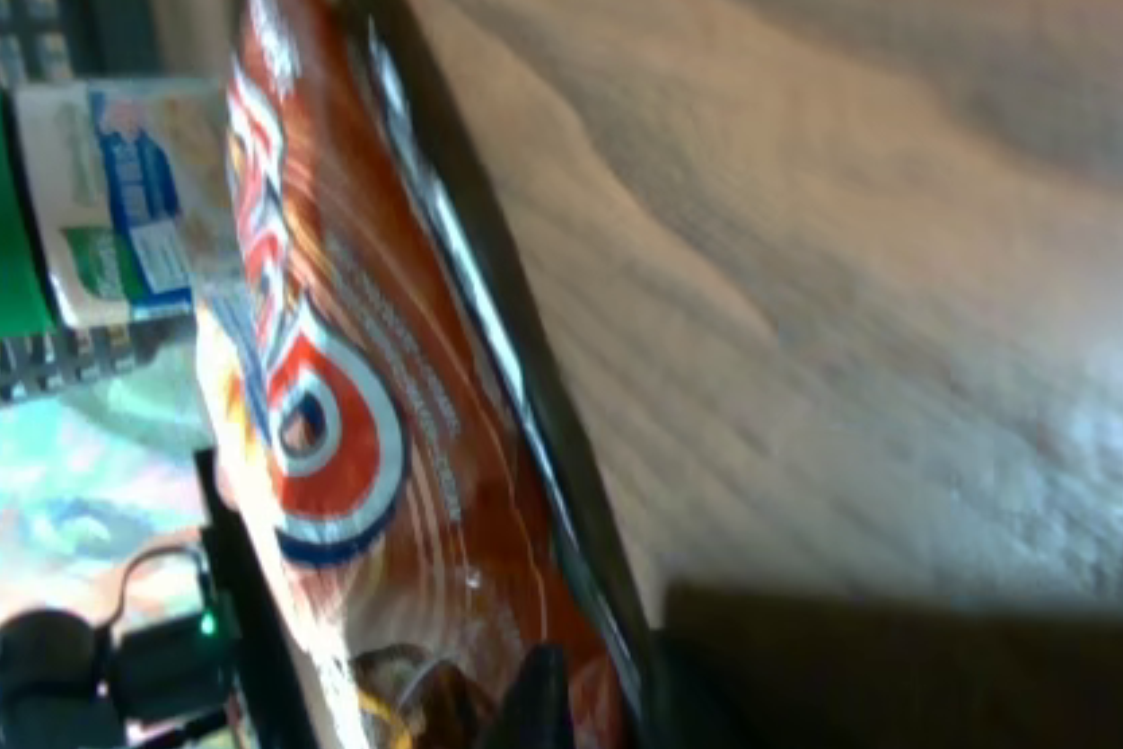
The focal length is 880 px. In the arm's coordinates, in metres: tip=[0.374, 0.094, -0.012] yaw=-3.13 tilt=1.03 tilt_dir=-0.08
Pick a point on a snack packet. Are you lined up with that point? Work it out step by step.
Snack packet: at (375, 462)
Where the gripper would land, going straight down: (612, 701)
Gap right in the picture ≈ -0.029 m
Gap up in the picture ≈ 0.021 m
Picture right, in the arm's axes = (cos(yaw), sin(yaw)) = (cos(-3.13), sin(-3.13)) = (-1.000, -0.012)
Picture up, in the arm's axes = (-sin(yaw), cos(yaw)) = (0.012, -1.000)
Move = gap right · picture right + gap up · picture up = -0.029 · (-1.000, -0.012) + 0.021 · (0.012, -1.000) = (0.029, -0.021) m
Target = tip + move = (0.374, 0.094) + (0.029, -0.021) = (0.403, 0.073) m
Distance to move = √(0.029² + (-0.021)²) = 0.036 m
Lined up (within 0.02 m)? 0.036 ≥ 0.02, so no
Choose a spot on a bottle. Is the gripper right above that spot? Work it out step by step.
Bottle: at (63, 176)
Where the gripper would land, going straight down: (612, 701)
Gap right in the picture ≈ -0.189 m
Gap up in the picture ≈ 0.040 m
Picture right, in the arm's axes = (cos(yaw), sin(yaw)) = (cos(-3.13), sin(-3.13)) = (-1.000, -0.012)
Picture up, in the arm's axes = (-sin(yaw), cos(yaw)) = (0.012, -1.000)
Move = gap right · picture right + gap up · picture up = -0.189 · (-1.000, -0.012) + 0.040 · (0.012, -1.000) = (0.189, -0.038) m
Target = tip + move = (0.374, 0.094) + (0.189, -0.038) = (0.563, 0.056) m
Distance to move = √(0.189² + (-0.038)²) = 0.193 m
Lined up (within 0.02 m)? 0.193 ≥ 0.02, so no
